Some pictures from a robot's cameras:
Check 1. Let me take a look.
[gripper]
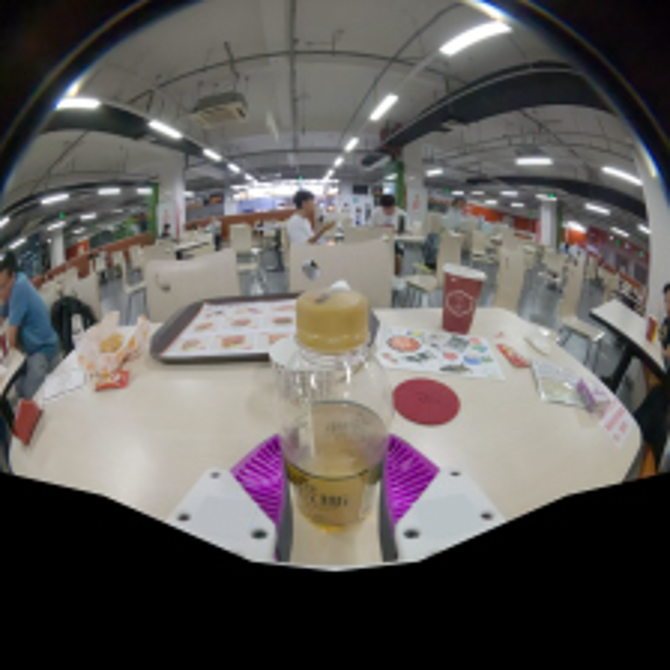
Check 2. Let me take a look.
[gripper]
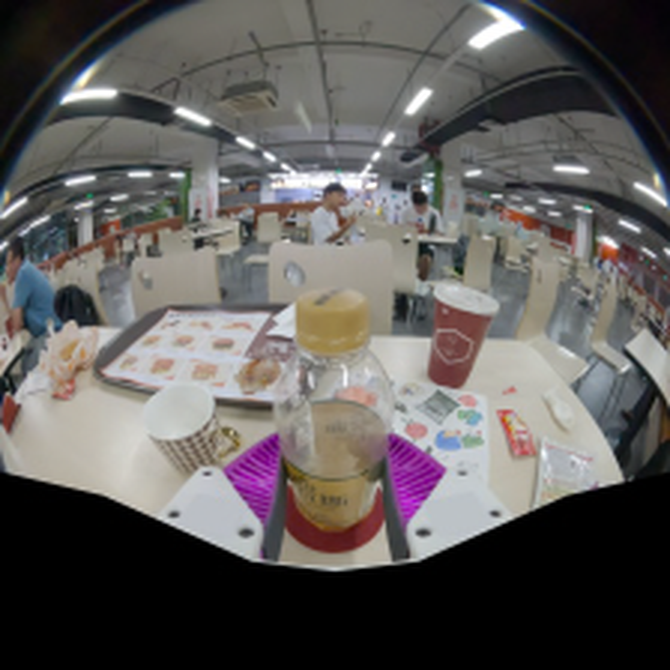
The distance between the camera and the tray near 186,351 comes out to 38 centimeters.
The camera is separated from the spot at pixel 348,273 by 67 centimeters.
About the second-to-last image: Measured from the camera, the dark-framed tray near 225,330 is 48 centimeters away.
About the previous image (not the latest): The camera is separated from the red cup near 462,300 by 45 centimeters.
